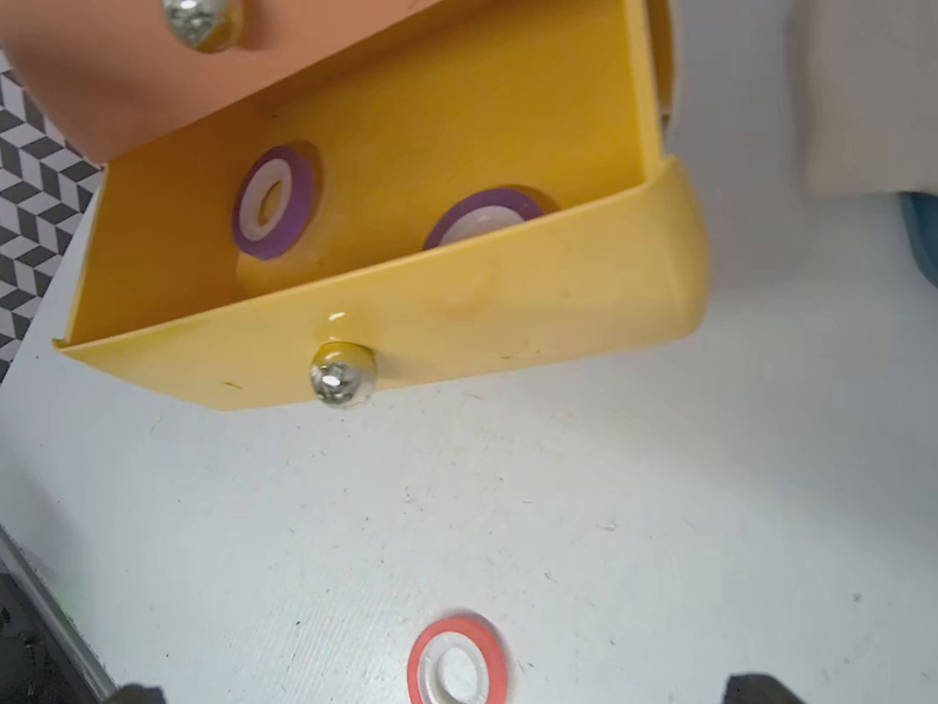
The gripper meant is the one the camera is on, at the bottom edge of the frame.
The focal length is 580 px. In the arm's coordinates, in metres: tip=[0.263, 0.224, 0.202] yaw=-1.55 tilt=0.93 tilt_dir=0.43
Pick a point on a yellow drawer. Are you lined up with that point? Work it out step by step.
Yellow drawer: pixel (504, 89)
Where the gripper would land if it went straight down: (619, 640)
Gap right in the picture ≈ -0.005 m
Gap up in the picture ≈ 0.198 m
Picture right, in the arm's axes = (cos(yaw), sin(yaw)) = (cos(-1.55), sin(-1.55)) = (0.021, -1.000)
Picture up, in the arm's axes = (-sin(yaw), cos(yaw)) = (1.000, 0.021)
Move = gap right × picture right + gap up × picture up = -0.005 × (0.021, -1.000) + 0.198 × (1.000, 0.021) = (0.198, 0.009) m
Target = tip + move = (0.263, 0.224) + (0.198, 0.009) = (0.461, 0.233) m
Length of the move = √(0.198² + 0.009²) = 0.198 m
Lined up (within 0.02 m)? 0.198 ≥ 0.02, so no
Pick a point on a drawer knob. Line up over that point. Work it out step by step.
Drawer knob: pixel (343, 365)
Where the gripper would land if it went straight down: (619, 640)
Gap right in the picture ≈ -0.052 m
Gap up in the picture ≈ 0.079 m
Picture right, in the arm's axes = (cos(yaw), sin(yaw)) = (cos(-1.55), sin(-1.55)) = (0.021, -1.000)
Picture up, in the arm's axes = (-sin(yaw), cos(yaw)) = (1.000, 0.021)
Move = gap right × picture right + gap up × picture up = -0.052 × (0.021, -1.000) + 0.079 × (1.000, 0.021) = (0.078, 0.054) m
Target = tip + move = (0.263, 0.224) + (0.078, 0.054) = (0.341, 0.278) m
Length of the move = √(0.078² + 0.054²) = 0.095 m
Lined up to begin with (within 0.02 m)? 0.095 ≥ 0.02, so no
